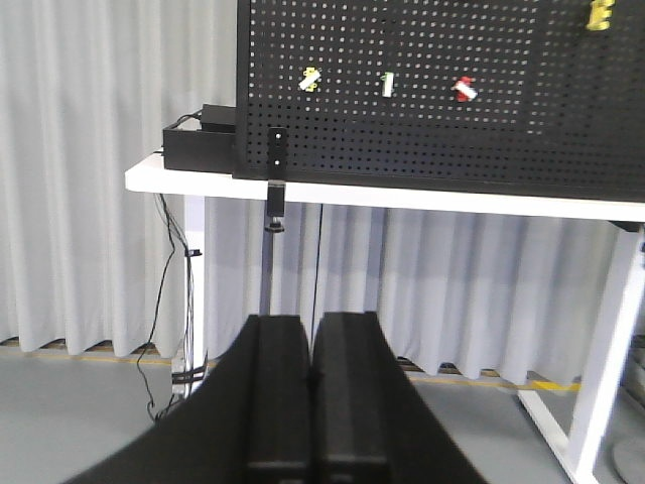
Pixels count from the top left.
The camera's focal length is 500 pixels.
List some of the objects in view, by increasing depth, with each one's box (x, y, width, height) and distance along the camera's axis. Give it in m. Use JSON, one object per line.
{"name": "white plastic object", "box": [299, 70, 21, 21], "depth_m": 0.796}
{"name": "white plastic object", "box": [381, 72, 13, 26], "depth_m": 0.797}
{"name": "yellow plastic object", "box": [303, 67, 16, 25], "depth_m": 0.800}
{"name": "white plastic object", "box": [453, 81, 25, 20], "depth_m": 0.808}
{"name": "red and white object", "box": [452, 77, 26, 25], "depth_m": 0.809}
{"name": "black perforated pegboard", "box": [237, 0, 408, 201], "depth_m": 0.829}
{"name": "black box", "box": [163, 105, 73, 68], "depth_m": 0.876}
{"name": "gray curtain", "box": [0, 0, 616, 382], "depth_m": 1.507}

